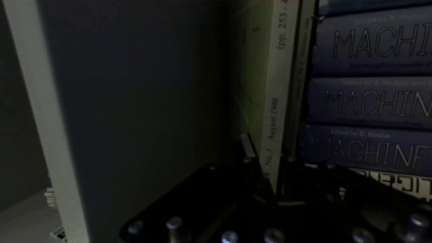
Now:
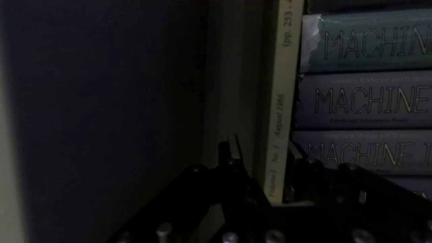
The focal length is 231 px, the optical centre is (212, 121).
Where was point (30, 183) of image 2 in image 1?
on the gripper
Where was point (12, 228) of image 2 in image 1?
[55, 112]
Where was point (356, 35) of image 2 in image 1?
out of view
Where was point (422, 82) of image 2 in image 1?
out of view
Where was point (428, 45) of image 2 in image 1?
out of view
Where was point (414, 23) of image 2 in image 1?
out of view
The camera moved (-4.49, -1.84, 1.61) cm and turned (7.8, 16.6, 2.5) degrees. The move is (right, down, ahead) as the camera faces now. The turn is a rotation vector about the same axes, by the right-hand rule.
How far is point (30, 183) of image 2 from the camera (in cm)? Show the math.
Same point in image 1: it moves with the camera, so can't triangulate
Depth ≈ 6.7 cm
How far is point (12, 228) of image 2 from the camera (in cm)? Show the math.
Same point in image 1: (55, 112)
Lens distortion: small
Without the rotation = (55, 112) rotated by (-7.8, -16.6, -2.5) degrees = (-73, 157)
Disparity in x = -73 - 12 = -85 px
Pixels from centre = -73 - 212 = -285 px
Depth = (focal length · move right - pixels from centre · move ahead) / disparity = (231 · (-4.49) - (-285) · 1.61) / (-85) = (-1037.19 - (-458.85)) / (-85) = -578.34 / (-85) = 6.8 cm
